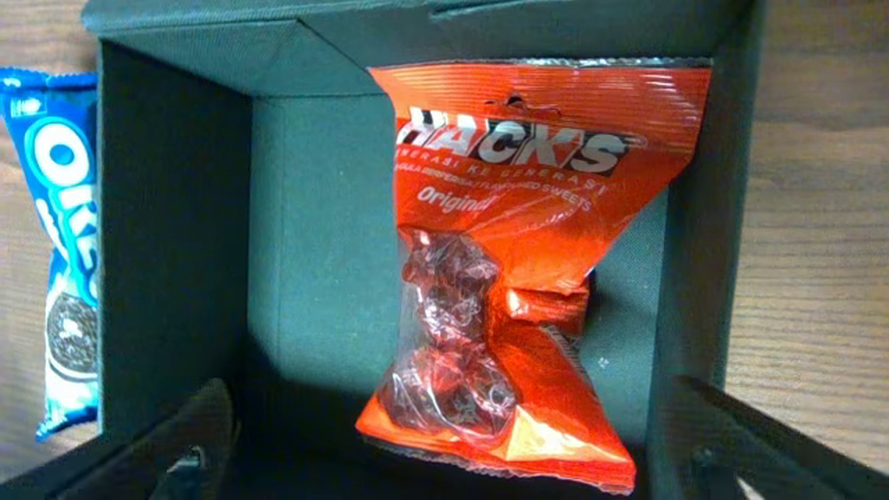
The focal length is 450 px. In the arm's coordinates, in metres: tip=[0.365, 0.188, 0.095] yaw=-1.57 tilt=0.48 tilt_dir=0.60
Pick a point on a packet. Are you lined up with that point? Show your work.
Packet: pixel (514, 278)
Going straight down, the gripper lands at: (486, 352)
Offset right in the image ≈ 0.009 m
Offset up in the image ≈ 0.023 m
Image right, in the arm's axes = (cos(yaw), sin(yaw)) = (cos(-1.57), sin(-1.57)) = (0.001, -1.000)
Image up, in the arm's axes = (-sin(yaw), cos(yaw)) = (1.000, 0.001)
Move = offset right × image right + offset up × image up = 0.009 × (0.001, -1.000) + 0.023 × (1.000, 0.001) = (0.023, -0.009) m
New position = tip + move = (0.365, 0.188) + (0.023, -0.009) = (0.388, 0.179) m
Length of the move = √(0.023² + (-0.009)²) = 0.025 m
Lined up (within 0.02 m)? 0.025 ≥ 0.02, so no
